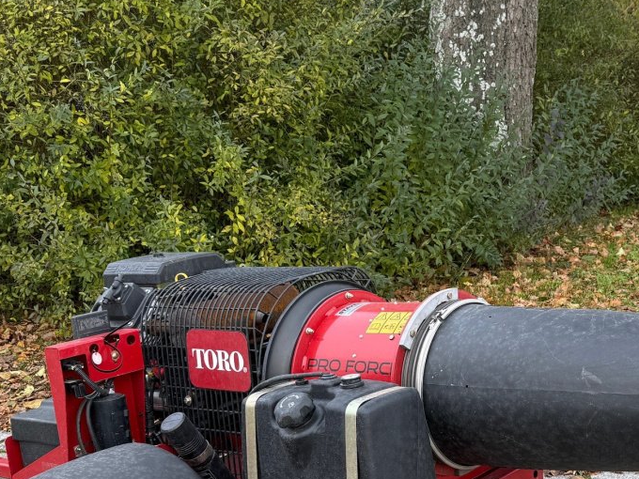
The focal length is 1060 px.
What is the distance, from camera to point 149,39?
21.0ft

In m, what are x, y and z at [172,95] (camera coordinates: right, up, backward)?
(-0.81, 0.81, -6.30)

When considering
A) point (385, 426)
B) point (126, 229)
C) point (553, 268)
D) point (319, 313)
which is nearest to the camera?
point (385, 426)

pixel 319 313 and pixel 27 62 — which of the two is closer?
pixel 319 313

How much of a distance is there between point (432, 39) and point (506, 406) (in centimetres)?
569

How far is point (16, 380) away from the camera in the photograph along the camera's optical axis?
617 centimetres

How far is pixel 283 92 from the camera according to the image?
6451mm

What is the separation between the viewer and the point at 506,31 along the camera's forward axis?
7786 mm

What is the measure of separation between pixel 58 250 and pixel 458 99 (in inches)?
115

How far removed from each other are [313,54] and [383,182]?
3.01ft

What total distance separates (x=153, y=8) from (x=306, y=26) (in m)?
0.95

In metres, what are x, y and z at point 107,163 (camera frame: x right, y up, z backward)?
(-1.16, 0.42, -6.24)

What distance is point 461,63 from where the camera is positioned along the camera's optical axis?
307 inches

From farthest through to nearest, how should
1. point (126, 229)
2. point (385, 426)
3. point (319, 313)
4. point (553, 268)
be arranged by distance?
point (553, 268)
point (126, 229)
point (319, 313)
point (385, 426)

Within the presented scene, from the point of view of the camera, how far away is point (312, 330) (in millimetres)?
3073

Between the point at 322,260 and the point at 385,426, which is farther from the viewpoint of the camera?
the point at 322,260

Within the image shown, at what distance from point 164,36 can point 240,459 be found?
375 centimetres

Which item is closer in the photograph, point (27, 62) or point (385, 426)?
point (385, 426)

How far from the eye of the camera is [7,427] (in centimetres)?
559

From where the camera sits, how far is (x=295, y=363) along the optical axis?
302 cm

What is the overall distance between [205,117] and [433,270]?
195 centimetres

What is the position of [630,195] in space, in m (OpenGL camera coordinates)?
(2.92, 0.42, -9.71)

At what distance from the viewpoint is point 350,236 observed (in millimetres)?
6759
